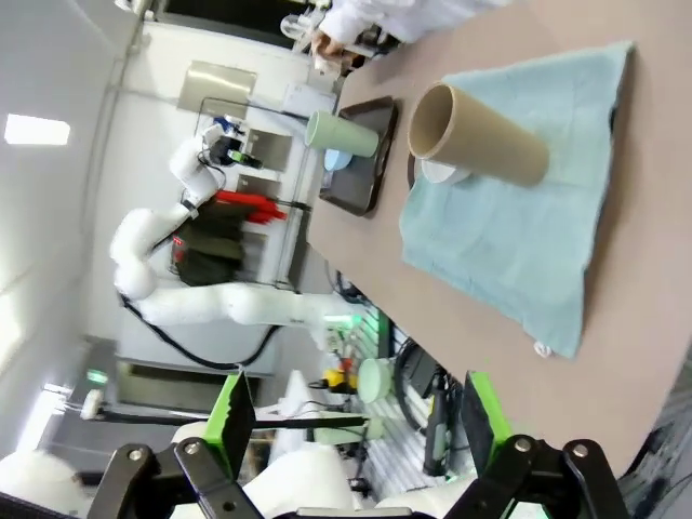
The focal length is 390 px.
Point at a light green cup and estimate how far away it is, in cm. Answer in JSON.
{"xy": [330, 132], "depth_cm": 82.5}
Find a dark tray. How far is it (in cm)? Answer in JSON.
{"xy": [349, 188], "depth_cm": 100.6}
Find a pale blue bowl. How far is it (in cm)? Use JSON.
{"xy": [335, 164], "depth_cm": 100.4}
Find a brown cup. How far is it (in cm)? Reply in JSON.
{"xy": [455, 130], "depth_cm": 35.4}
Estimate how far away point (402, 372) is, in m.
0.91
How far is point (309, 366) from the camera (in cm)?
368.2
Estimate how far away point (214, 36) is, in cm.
349.3
